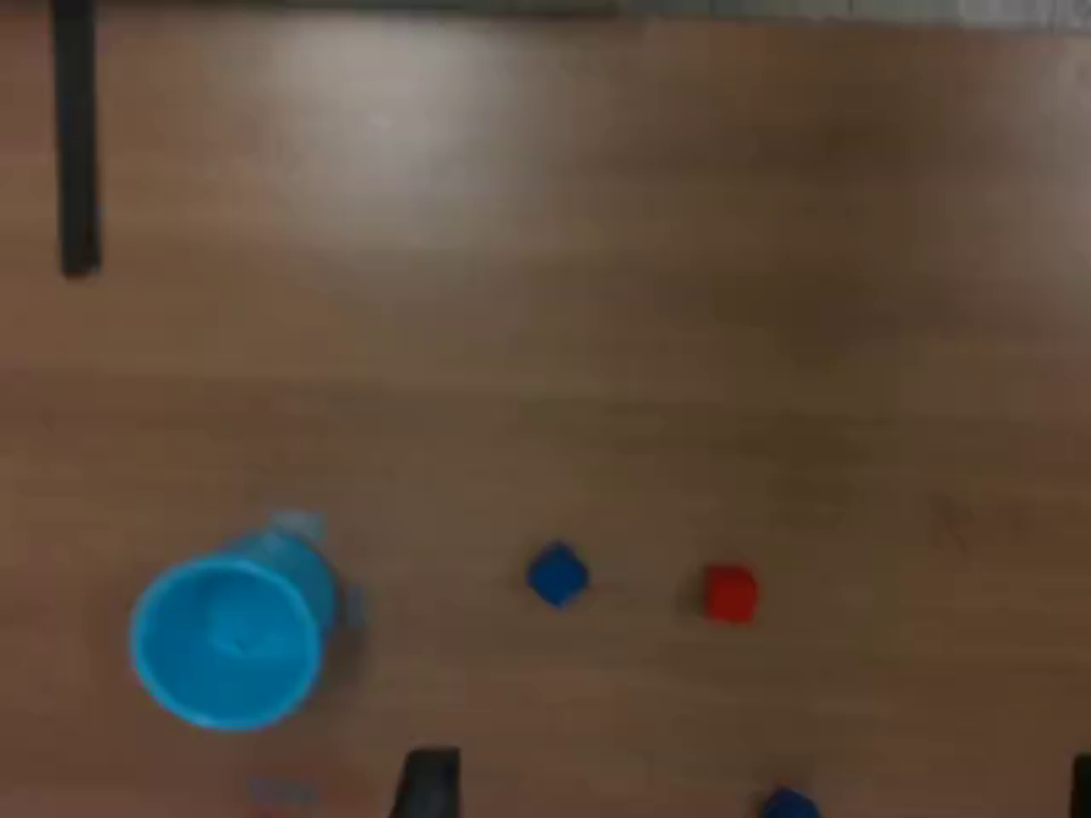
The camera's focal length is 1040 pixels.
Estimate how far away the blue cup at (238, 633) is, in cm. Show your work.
True size ≈ 9.8 cm
Edges: (205, 555), (277, 721)
Apparent size = √((277 − 205)² + (721 − 555)²) = 181 px
Depth = focal length × true size / apparent size = 1040 × 9.8 / 181 = 56.3 cm
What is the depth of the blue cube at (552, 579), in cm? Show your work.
True size ≈ 3.1 cm
Edges: (538, 594), (577, 556)
Apparent size = √((577 − 538)² + (594 − 556)²) = 54 px
Depth = focal length × true size / apparent size = 1040 × 3.1 / 54 = 59.7 cm
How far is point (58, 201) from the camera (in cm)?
58.5
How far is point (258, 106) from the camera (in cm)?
57.2
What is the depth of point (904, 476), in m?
0.599
